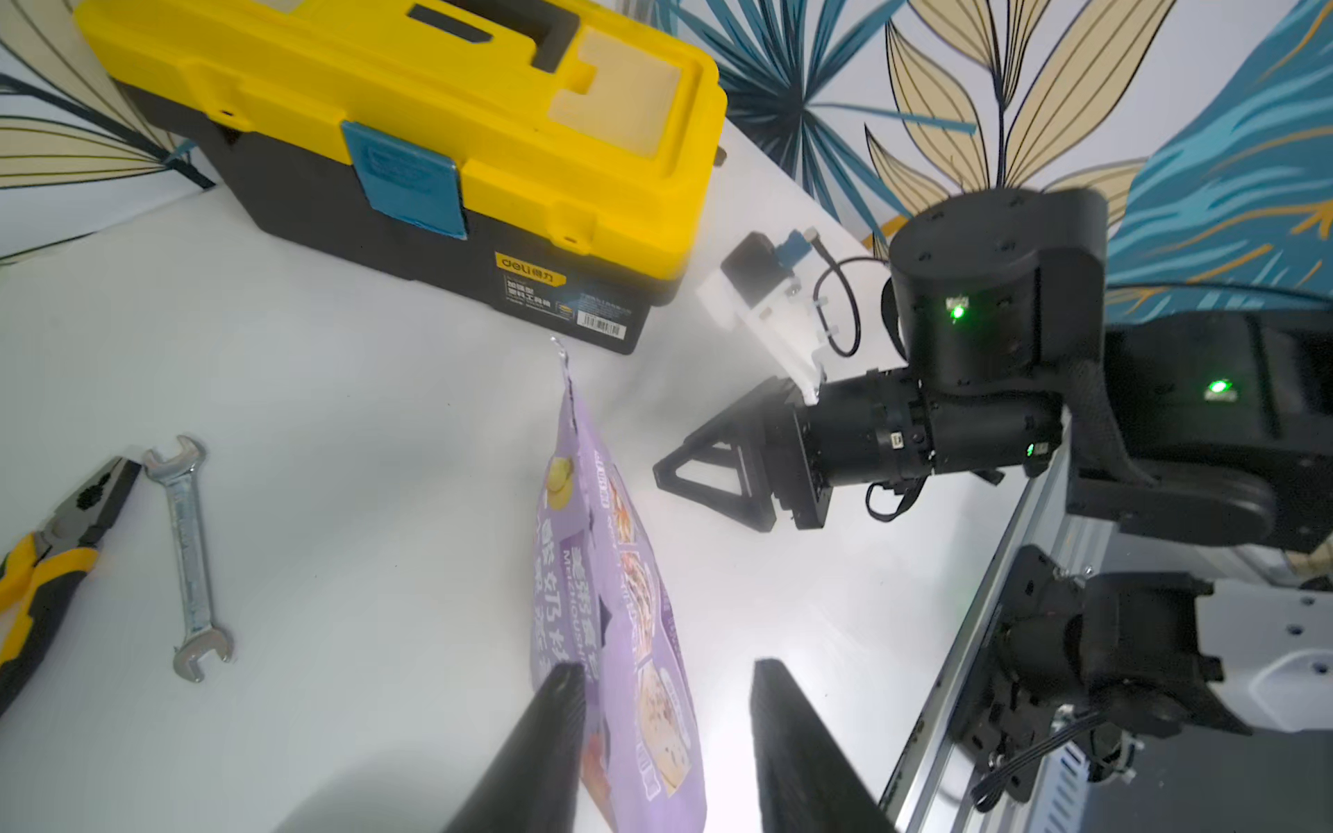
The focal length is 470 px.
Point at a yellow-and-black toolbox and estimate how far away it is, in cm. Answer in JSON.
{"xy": [483, 146], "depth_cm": 26.9}
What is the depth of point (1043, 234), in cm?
16.6
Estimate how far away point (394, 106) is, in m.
0.260
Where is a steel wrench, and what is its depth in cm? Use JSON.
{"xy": [173, 473], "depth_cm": 31.0}
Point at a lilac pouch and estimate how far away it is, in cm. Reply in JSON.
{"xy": [604, 623], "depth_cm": 16.7}
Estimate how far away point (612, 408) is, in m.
0.413
